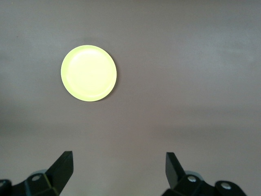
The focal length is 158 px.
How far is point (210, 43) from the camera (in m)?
0.521
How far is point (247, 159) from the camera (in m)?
0.591
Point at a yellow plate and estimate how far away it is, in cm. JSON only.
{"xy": [89, 73], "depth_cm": 53.3}
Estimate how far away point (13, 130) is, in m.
0.571
